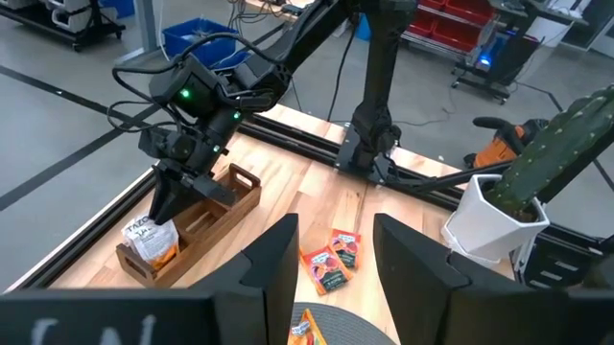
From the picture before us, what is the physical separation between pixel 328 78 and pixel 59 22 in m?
2.293

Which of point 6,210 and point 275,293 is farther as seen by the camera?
point 6,210

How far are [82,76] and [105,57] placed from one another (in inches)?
14.28

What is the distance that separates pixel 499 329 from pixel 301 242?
53.7cm

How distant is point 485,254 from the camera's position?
0.593 m

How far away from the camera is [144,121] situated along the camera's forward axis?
2065 millimetres

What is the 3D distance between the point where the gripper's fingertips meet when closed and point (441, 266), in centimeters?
4.7

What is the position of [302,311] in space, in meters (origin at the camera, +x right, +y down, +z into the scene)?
(-0.010, 0.208, 0.471)

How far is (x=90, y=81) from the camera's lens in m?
2.271

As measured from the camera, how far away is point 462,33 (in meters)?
3.829

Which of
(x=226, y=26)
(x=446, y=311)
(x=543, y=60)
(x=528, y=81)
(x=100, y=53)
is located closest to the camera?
(x=446, y=311)

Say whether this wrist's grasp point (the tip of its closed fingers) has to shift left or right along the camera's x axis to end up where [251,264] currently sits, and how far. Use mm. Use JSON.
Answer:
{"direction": "left", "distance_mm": 23}

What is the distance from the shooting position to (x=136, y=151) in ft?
6.071

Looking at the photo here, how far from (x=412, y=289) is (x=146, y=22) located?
3238 mm

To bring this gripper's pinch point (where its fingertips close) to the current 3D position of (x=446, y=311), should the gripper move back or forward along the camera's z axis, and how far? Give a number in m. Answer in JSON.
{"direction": "back", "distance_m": 0.049}

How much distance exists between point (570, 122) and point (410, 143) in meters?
2.152

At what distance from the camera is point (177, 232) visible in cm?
48.6

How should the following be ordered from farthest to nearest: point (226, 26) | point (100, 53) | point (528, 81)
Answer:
point (528, 81) → point (226, 26) → point (100, 53)

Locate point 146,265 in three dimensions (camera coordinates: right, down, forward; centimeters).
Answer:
(-22.0, 12.2, 41.6)

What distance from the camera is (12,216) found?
1.387 m

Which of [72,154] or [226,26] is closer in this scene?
[72,154]

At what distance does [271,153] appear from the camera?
0.741 meters

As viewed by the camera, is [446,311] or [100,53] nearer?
[446,311]

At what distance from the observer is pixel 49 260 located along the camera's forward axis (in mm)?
435

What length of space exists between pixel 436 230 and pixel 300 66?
2.830m

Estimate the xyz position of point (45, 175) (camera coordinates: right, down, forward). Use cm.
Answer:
(-135.9, 0.3, 158.2)

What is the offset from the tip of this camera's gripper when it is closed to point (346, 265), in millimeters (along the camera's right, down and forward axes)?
(56, 141, 440)
